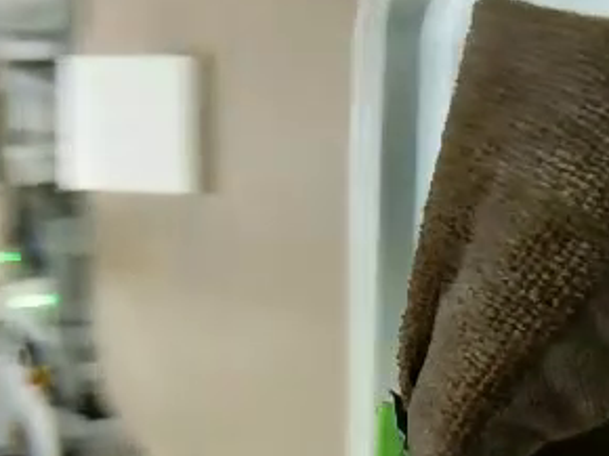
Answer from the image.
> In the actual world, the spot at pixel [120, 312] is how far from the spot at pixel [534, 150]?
About 81.9cm.
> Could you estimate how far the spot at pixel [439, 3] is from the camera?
Estimated at 31.1cm.
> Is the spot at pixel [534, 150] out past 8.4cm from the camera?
yes
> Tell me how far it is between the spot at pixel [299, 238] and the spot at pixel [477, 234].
I'd say 34.0cm.
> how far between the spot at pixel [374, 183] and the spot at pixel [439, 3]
roughly 8.2cm
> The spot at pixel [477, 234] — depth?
It's about 11.8cm away.
